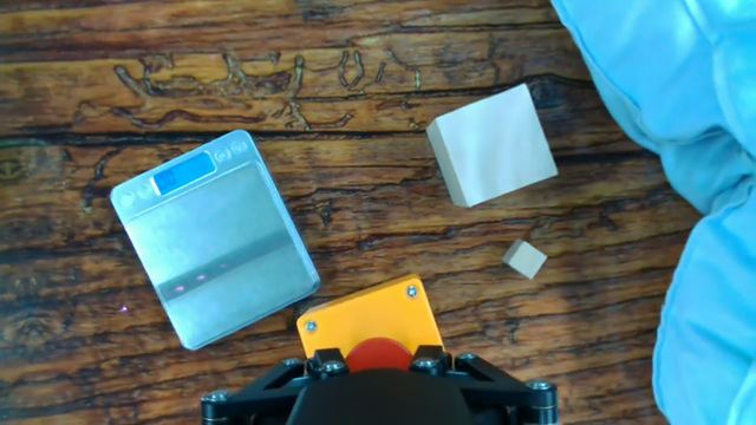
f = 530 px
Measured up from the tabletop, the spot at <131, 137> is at zero centimetres.
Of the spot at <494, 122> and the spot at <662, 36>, the spot at <494, 122> is lower.
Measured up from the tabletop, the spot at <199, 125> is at zero centimetres.
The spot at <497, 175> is six centimetres above the tabletop.
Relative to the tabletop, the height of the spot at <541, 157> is six centimetres.
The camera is thirty-nine centimetres above the tabletop.
